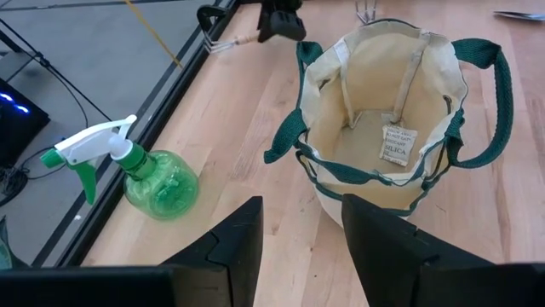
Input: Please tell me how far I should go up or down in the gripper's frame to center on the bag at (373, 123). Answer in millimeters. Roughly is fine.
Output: down by 34
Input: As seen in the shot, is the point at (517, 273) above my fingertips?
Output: no
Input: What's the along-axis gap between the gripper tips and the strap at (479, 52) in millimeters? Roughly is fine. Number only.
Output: 169
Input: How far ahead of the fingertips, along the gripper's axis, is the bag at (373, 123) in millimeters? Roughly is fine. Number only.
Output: 288
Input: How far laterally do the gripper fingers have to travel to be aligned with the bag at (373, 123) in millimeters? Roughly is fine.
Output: right by 129
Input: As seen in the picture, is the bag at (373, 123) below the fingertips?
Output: no
